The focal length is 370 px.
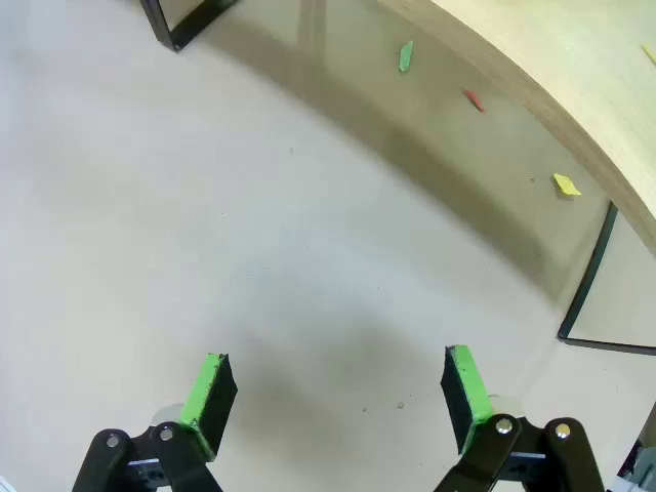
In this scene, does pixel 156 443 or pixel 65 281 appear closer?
pixel 156 443

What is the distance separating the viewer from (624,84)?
0.101 m

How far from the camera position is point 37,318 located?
215mm

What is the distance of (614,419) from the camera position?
0.849 feet

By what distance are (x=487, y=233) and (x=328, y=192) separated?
0.401 feet

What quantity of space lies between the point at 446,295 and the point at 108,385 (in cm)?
25.0

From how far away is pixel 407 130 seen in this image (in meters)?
0.261

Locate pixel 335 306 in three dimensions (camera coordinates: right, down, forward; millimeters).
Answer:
(4, 36, 242)

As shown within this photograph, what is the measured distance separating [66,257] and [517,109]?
0.382m

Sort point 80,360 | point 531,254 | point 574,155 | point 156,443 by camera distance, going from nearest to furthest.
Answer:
point 156,443 → point 574,155 → point 80,360 → point 531,254

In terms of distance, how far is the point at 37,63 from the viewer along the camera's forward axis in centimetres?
23.2

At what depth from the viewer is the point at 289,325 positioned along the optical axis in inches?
9.33

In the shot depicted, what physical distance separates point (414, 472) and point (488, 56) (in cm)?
26.3

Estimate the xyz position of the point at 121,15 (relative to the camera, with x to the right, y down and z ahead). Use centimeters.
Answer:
(-18.6, -21.1, 24.6)

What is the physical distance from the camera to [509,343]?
25.3 cm

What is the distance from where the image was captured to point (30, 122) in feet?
0.746

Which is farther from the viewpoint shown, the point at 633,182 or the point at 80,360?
the point at 80,360

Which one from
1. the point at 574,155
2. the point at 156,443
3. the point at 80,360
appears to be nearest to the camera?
the point at 156,443

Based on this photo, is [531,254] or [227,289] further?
[531,254]

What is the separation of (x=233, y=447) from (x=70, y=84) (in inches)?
12.39

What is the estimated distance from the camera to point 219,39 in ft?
0.830

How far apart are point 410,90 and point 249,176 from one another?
5.55 inches

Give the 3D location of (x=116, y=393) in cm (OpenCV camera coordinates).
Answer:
(-15.0, 10.0, 21.8)
